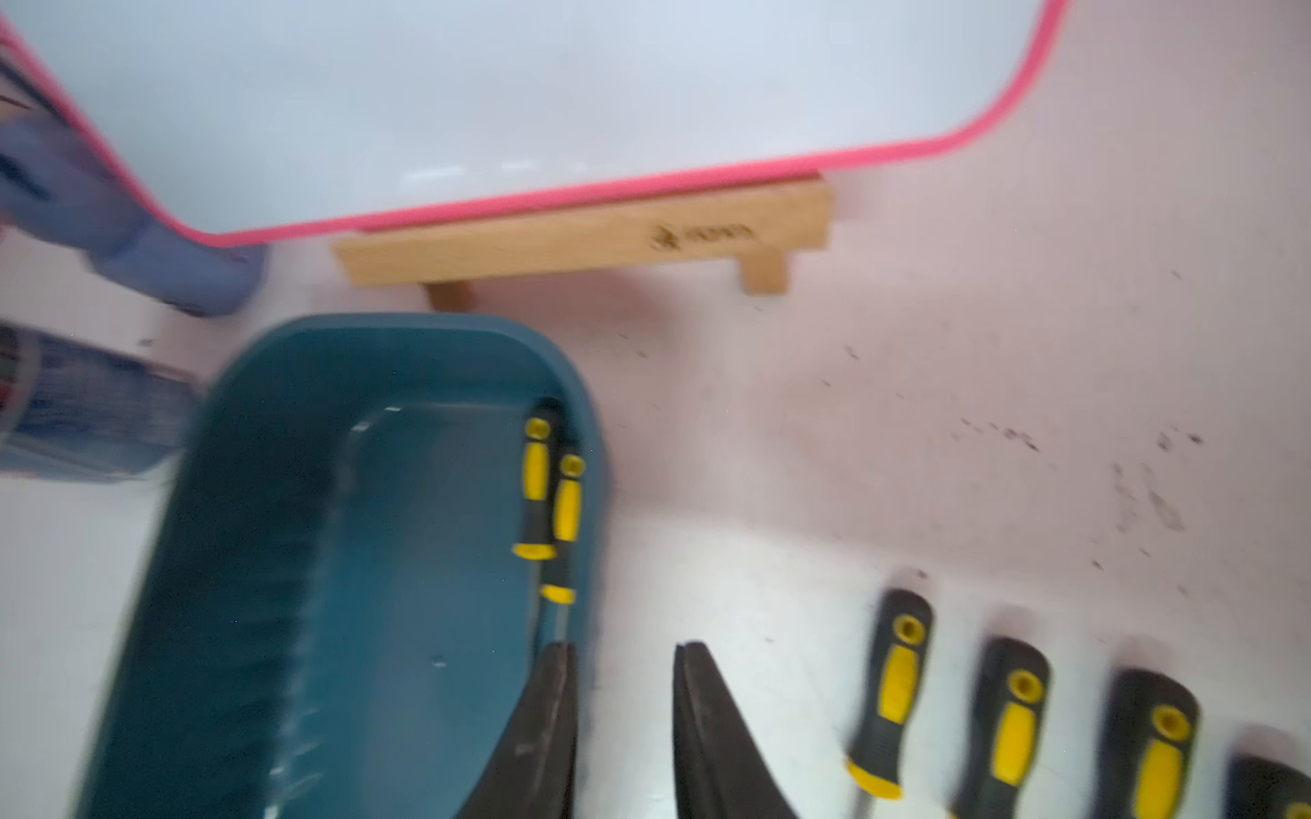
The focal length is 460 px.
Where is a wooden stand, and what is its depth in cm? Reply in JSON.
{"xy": [748, 223], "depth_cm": 15.6}
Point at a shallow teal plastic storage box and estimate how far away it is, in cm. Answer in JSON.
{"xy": [325, 667], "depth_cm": 20.4}
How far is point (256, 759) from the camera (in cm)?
19.8
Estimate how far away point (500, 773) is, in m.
0.063
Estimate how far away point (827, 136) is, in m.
0.152
